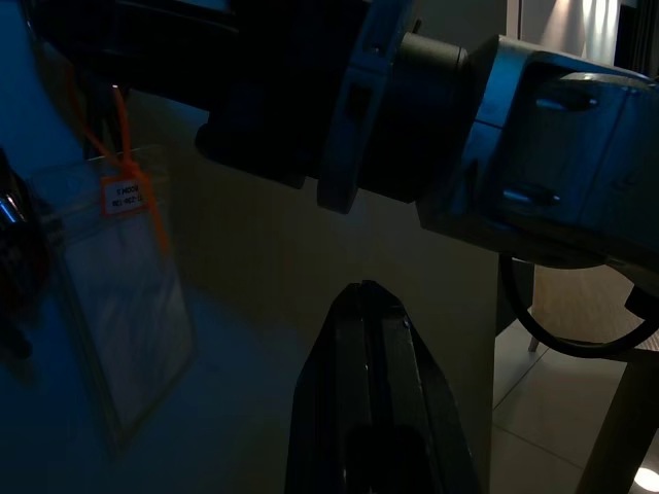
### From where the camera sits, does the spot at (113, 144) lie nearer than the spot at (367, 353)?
no

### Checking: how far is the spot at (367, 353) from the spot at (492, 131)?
58 mm

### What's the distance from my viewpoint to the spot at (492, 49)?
94 mm

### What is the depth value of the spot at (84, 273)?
154 mm

